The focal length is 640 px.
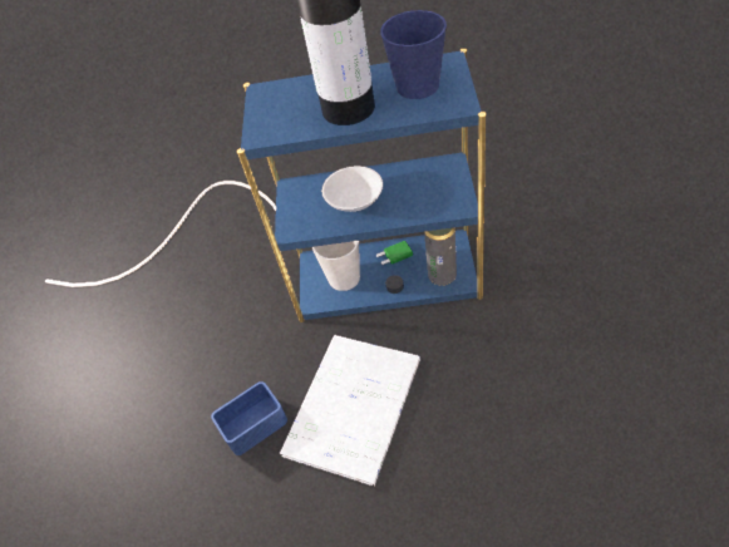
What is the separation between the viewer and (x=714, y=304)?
110.5 centimetres

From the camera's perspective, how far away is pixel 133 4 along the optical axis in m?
2.11

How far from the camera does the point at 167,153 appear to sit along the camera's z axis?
1.58 m

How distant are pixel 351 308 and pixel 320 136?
0.39 m

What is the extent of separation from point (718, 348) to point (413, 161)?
1.932 ft

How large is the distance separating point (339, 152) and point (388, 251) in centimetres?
36.5

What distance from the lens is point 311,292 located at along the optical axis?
1.22 meters

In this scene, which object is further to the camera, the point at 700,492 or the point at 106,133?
the point at 106,133

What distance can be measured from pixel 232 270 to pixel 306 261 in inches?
6.26

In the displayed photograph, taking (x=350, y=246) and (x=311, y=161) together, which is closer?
(x=350, y=246)

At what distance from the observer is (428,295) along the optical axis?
3.857 feet

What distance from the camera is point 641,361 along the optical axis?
3.460ft

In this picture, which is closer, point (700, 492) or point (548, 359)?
point (700, 492)

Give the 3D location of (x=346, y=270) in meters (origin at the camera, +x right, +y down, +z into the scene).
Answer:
(-0.032, -0.006, 1.155)

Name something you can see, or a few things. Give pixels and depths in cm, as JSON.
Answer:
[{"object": "book", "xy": [351, 409], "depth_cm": 105.5}, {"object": "cup", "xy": [340, 267], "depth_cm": 114.3}]

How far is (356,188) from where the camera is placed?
1087 millimetres

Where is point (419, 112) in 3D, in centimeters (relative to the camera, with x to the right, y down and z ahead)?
(7.6, -22.2, 88.5)

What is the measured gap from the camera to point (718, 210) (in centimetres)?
123.4
